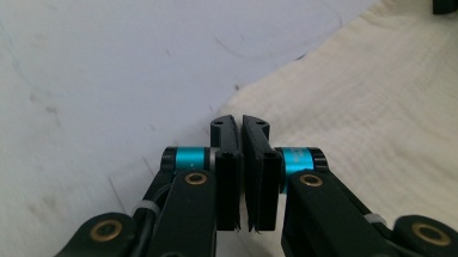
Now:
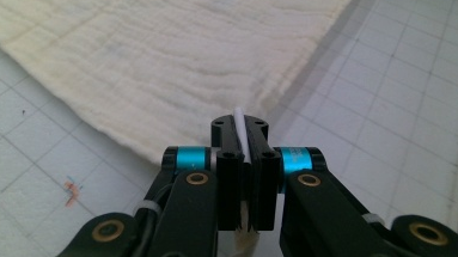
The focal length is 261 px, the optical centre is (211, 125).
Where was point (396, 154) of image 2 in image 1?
out of view
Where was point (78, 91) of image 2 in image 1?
hidden
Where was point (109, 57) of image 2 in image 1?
hidden
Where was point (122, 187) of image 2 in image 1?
out of view
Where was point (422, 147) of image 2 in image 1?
out of view
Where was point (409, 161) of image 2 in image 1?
out of view
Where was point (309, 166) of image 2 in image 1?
on the gripper
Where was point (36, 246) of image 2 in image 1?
out of view
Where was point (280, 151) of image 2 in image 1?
on the gripper
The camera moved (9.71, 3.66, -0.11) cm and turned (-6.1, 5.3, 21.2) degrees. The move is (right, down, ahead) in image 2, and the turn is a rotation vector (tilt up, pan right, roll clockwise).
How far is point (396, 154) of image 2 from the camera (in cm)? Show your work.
In image 1: out of view, so can't triangulate
Depth by eye ≈ 13.1 cm
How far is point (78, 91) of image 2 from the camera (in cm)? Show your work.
In image 1: hidden, so can't triangulate
Depth by eye ≈ 14.1 cm
